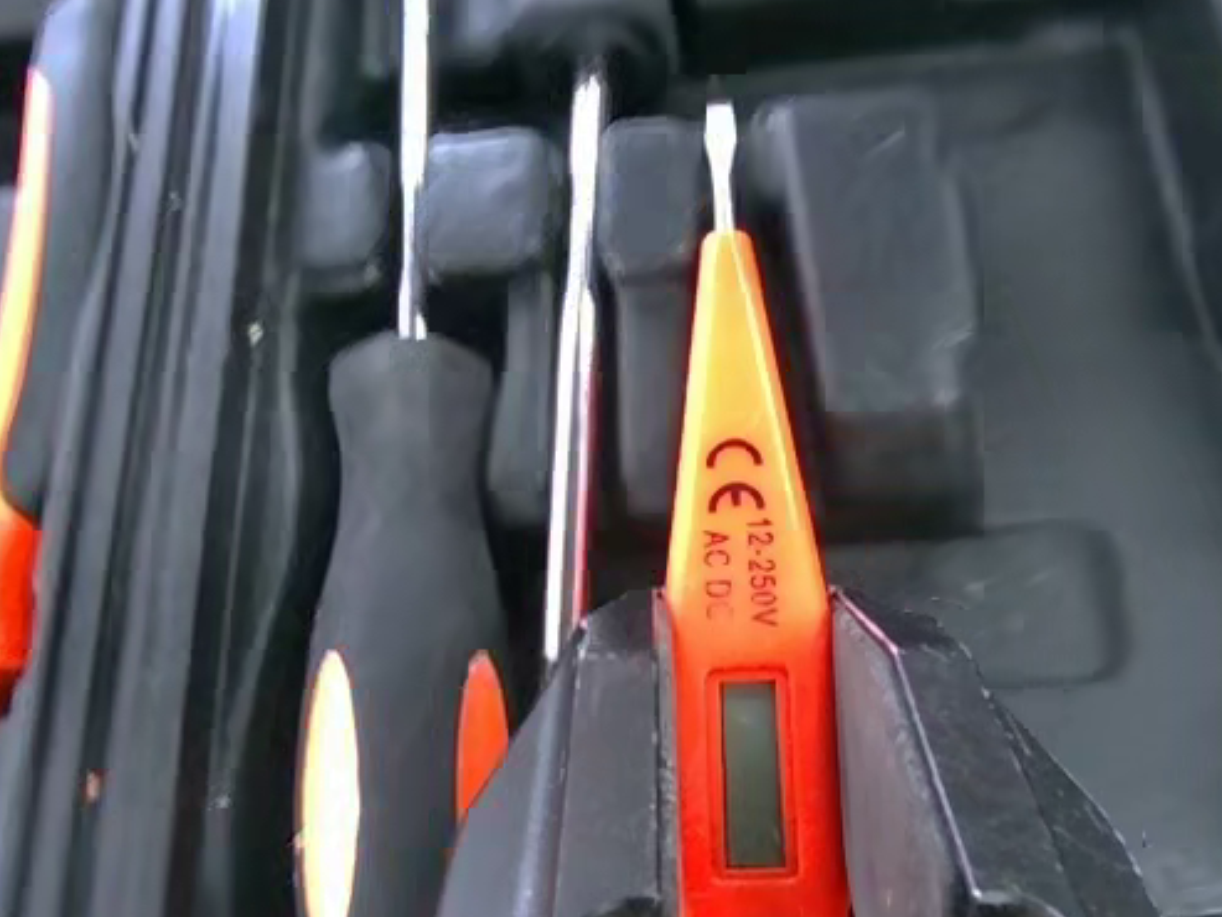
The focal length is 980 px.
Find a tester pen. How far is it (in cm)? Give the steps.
Location: (737, 695)
Endpoints: (673, 622), (829, 619)
Span in pixels = sqrt((829 - 673)**2 + (622 - 619)**2) = 156 px
Real span ~ 1.5 cm
Distance from the camera = focal length * real span / span in pixels = 980 * 1.5 / 156 = 9.4 cm
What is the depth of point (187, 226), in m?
0.121
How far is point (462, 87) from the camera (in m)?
0.135
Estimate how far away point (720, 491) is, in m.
0.098
